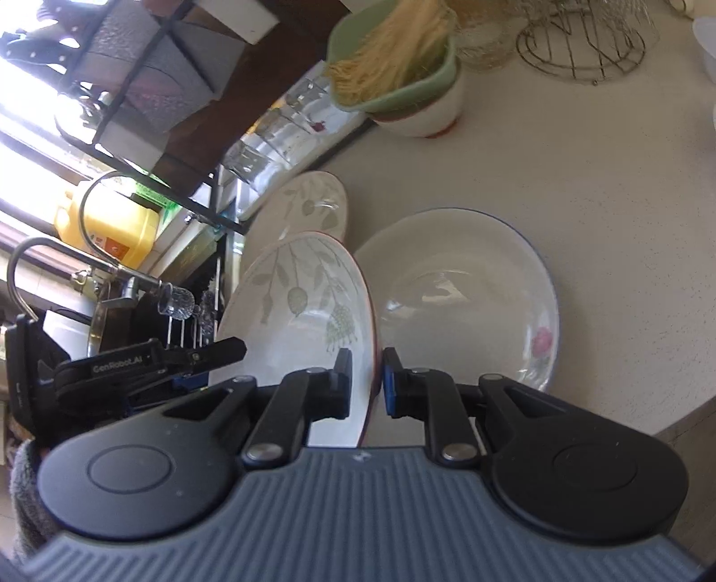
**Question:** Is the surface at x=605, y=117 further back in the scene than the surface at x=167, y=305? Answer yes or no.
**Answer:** No.

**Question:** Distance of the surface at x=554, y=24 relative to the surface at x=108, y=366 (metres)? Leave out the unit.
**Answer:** 0.583

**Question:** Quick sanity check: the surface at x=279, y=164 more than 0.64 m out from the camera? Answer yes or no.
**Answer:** No.

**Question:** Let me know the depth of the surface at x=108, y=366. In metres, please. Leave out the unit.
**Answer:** 0.156

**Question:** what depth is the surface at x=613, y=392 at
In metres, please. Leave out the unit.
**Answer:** 0.170

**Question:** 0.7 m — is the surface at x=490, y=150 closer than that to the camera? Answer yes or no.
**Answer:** Yes.

